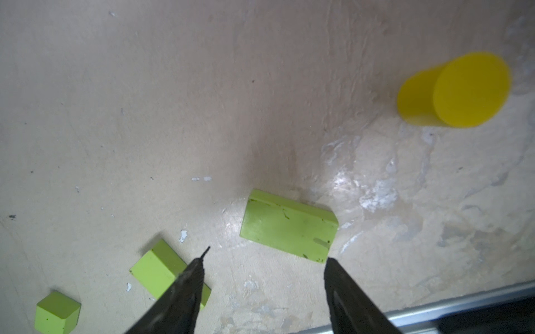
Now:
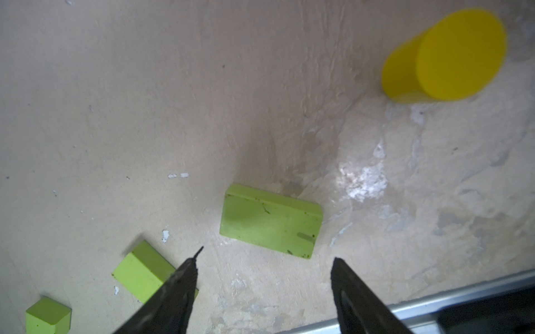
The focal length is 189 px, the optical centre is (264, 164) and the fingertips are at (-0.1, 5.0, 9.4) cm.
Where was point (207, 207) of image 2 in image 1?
[226, 210]
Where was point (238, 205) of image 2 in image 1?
[260, 209]
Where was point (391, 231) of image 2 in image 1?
[398, 241]
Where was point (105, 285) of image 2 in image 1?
[118, 281]
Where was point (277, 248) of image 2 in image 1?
[293, 252]
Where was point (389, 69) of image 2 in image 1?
[404, 94]
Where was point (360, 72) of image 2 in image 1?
[378, 95]
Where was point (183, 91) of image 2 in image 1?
[213, 102]
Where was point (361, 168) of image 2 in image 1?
[374, 181]
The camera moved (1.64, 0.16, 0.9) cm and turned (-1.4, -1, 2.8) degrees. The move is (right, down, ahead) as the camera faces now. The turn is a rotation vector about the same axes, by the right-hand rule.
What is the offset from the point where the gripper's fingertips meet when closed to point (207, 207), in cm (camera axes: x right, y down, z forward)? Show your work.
In image 1: (226, 210)
Lens distortion: small
Corrected for the turn = (226, 210) rotated by (1.4, 1, -2.8) degrees = (232, 207)
Disparity in x = 232 - 207 = 25 px
Pixels from centre = 232 - 264 = -32 px
Depth = (focal length · move right - pixels from centre · move ahead) / disparity = (189 · 1.64 - (-32) · 0.9) / 25 = (309.96 - (-28.8)) / 25 = 338.76 / 25 = 13.6 cm
Right of the camera ≈ -4.1 cm
Down from the camera ≈ 2.9 cm
Offset = (right, down, depth) - fingertips = (-4.1, 2.9, 13.6) - (-0.1, 5.0, 9.4) = (-4.0, -2.1, 4.2) cm
Would the fingertips close on that exact spot? no
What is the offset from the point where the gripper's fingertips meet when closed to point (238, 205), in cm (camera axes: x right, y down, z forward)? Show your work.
In image 1: (260, 209)
Lens distortion: small
Corrected for the turn = (260, 209) rotated by (1.4, 1, -2.8) degrees = (265, 204)
Disparity in x = 265 - 238 = 27 px
Pixels from centre = 265 - 264 = 1 px
Depth = (focal length · move right - pixels from centre · move ahead) / disparity = (189 · 1.64 - 1 · 0.9) / 27 = (309.96 - 0.9) / 27 = 309.06 / 27 = 11.4 cm
Right of the camera ≈ -1.6 cm
Down from the camera ≈ 2.3 cm
Offset = (right, down, depth) - fingertips = (-1.6, 2.3, 11.4) - (-0.1, 5.0, 9.4) = (-1.5, -2.7, 2.0) cm
Would the fingertips close on that exact spot? no
